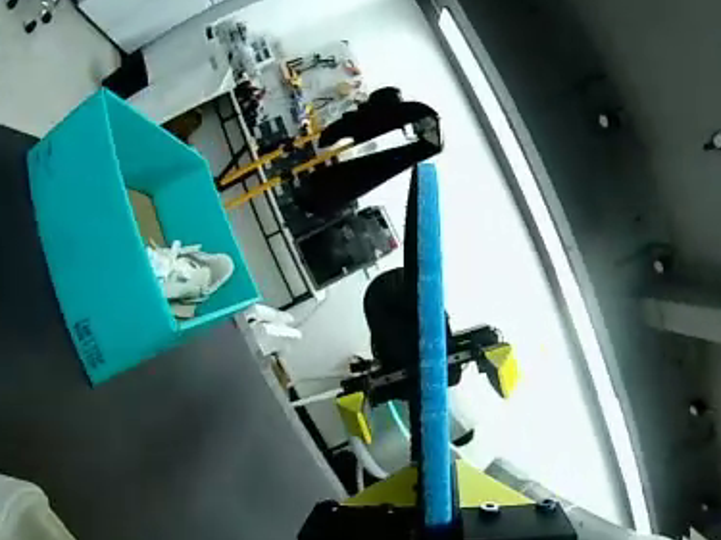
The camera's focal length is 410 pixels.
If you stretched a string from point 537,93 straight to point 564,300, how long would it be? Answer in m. Looks like 1.81 metres.
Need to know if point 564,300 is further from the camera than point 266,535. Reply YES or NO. YES
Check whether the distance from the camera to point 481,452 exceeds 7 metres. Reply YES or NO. NO
